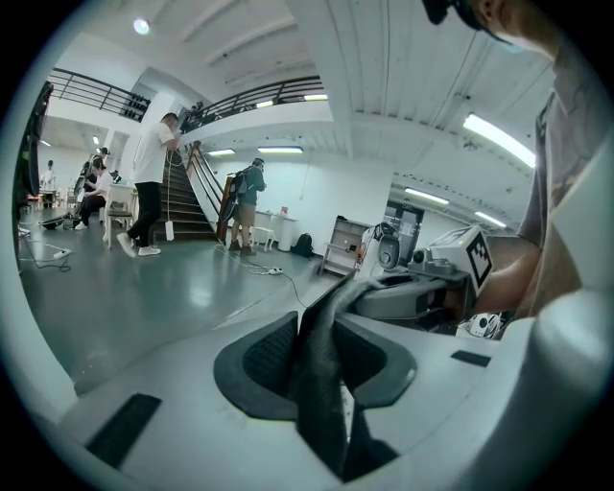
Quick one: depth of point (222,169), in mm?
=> 4052
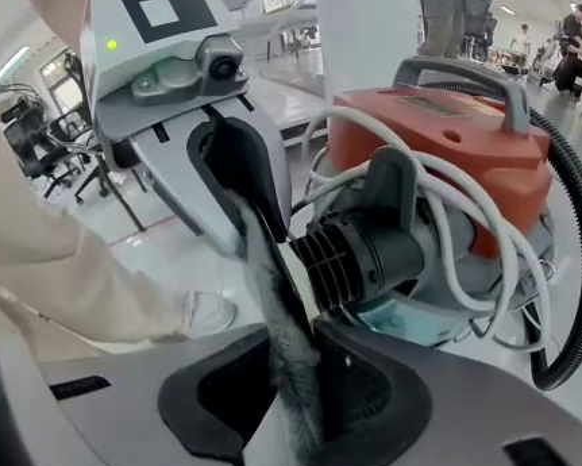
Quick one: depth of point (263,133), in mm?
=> 141
